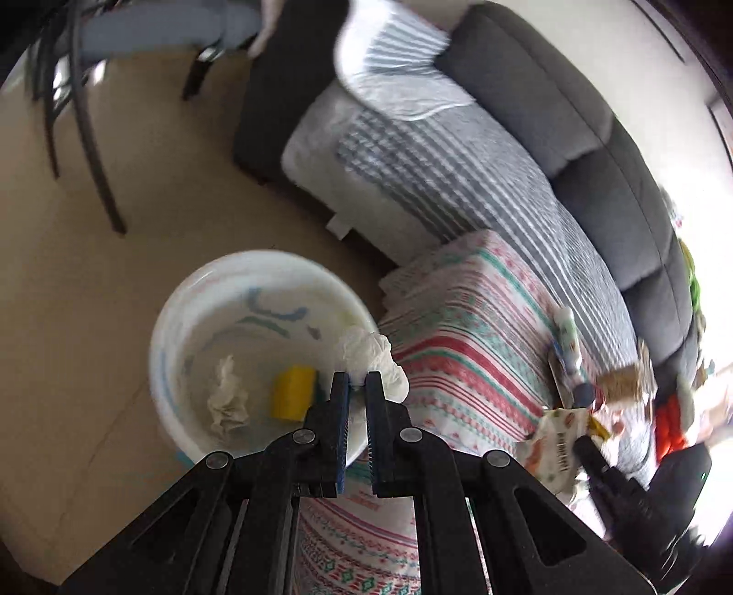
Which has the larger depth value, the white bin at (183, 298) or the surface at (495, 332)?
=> surface at (495, 332)
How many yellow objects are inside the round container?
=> One.
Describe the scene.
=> A black gripper reaches over a round white container on a tan floor, holding something white and crumpled. Beside it is a surface covered with a colorful patterned cloth with assorted items on it. A dark gray sofa with striped covers and part of a chair are in the background.
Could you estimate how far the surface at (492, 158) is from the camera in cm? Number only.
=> 42.2
